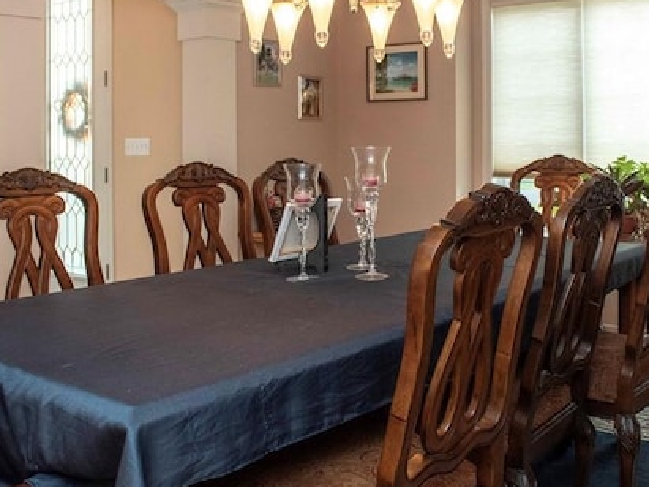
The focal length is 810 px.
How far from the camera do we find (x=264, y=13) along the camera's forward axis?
2654 mm

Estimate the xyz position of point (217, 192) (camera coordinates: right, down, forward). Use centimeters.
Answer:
(-42, -20, 325)

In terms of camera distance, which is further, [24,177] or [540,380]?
[24,177]

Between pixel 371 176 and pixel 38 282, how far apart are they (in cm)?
114

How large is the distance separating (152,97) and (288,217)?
3.22 meters

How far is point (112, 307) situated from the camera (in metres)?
2.17

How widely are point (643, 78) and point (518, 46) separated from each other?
834 mm

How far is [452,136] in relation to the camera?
5.17 metres

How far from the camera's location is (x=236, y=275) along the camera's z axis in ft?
8.62

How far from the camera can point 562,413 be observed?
2.28 metres

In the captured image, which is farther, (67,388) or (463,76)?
(463,76)

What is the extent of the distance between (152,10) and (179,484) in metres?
4.54

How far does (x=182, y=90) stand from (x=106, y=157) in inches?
35.9

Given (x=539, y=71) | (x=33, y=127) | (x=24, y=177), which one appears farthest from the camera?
(x=539, y=71)

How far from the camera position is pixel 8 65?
12.8 feet

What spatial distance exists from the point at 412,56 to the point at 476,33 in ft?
1.43

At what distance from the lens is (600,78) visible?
472 cm

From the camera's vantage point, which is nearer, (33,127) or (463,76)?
(33,127)

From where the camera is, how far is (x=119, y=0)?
18.0 feet

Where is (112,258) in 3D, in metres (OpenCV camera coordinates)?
(-1.42, 0.10, 5.63)

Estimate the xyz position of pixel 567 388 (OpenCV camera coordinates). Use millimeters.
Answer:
(738, 439, 2434)

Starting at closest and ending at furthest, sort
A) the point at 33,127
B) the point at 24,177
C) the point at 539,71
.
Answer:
the point at 24,177, the point at 33,127, the point at 539,71

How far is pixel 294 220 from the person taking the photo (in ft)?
8.46
